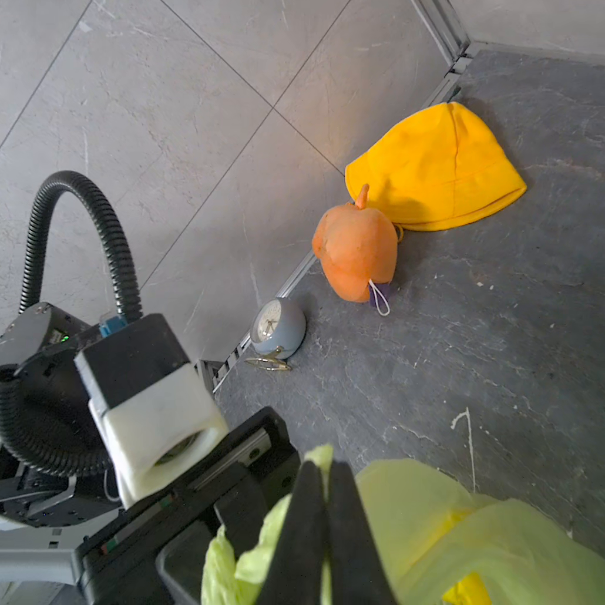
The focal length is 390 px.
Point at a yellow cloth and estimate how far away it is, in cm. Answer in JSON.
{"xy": [440, 178], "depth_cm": 52.5}
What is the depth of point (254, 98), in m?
0.590
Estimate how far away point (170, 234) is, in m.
0.630
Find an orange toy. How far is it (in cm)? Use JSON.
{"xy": [354, 239], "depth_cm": 48.0}
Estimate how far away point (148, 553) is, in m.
0.158
